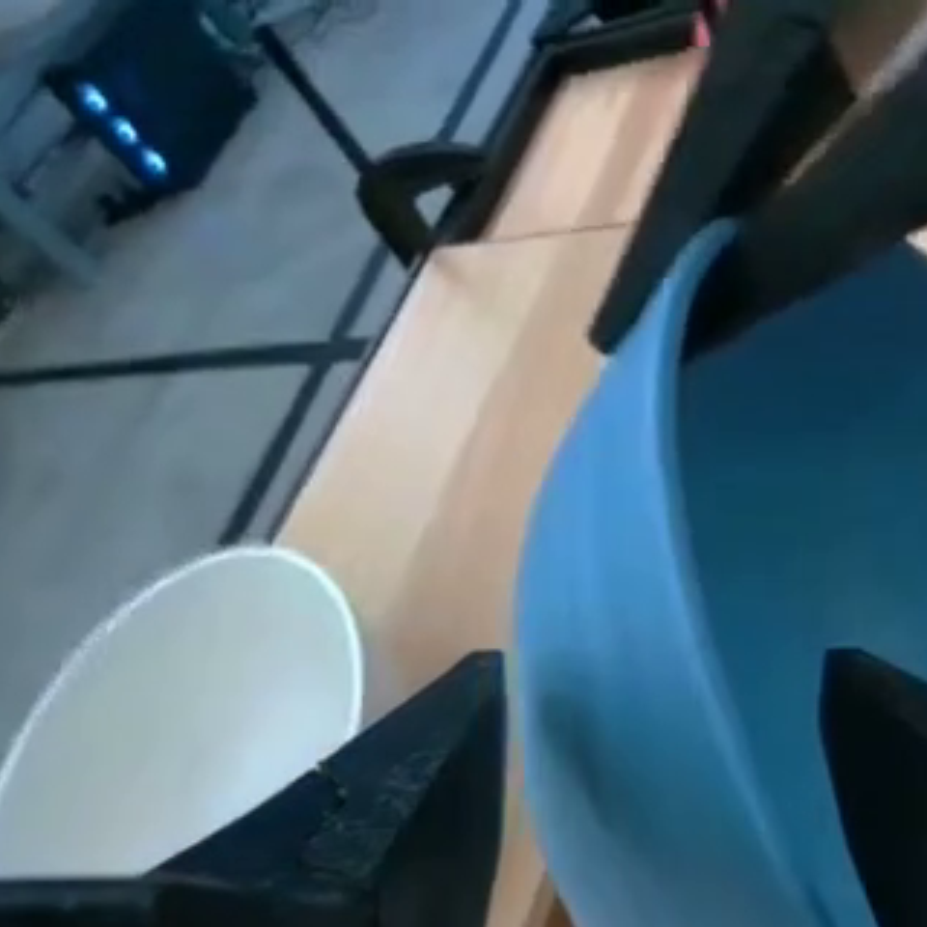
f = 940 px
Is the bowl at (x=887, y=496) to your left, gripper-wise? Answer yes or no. No.
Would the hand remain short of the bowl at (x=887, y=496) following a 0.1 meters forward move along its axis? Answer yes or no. No.
